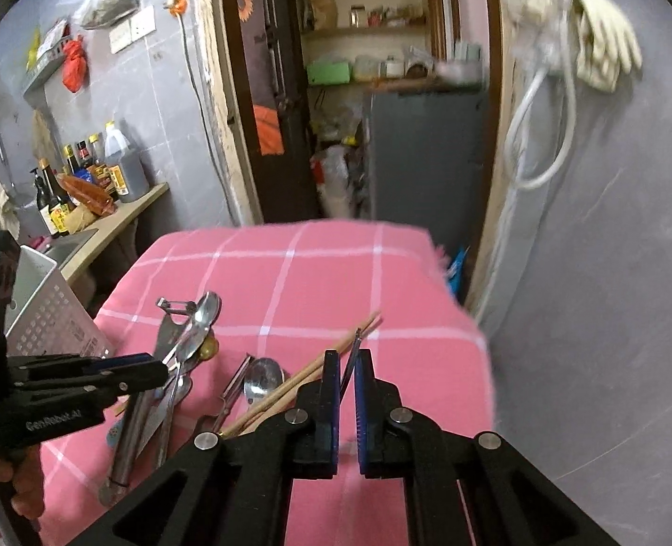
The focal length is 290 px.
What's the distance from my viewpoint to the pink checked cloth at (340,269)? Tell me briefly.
Roughly 31.0 centimetres from the viewpoint.
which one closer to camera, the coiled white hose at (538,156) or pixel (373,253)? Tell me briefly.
Pixel (373,253) is closest.
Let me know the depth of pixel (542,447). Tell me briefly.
51.3 centimetres or so.
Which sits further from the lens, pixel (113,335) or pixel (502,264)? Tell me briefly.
Pixel (502,264) sits farther back.
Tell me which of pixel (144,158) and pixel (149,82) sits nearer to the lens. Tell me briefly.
The nearer one is pixel (149,82).
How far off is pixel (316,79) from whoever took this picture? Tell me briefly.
The depth is 146.2 centimetres.
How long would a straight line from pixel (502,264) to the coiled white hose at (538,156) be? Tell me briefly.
They're about 35.2 centimetres apart.
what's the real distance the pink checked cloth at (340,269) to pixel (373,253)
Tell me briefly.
~4.1 centimetres
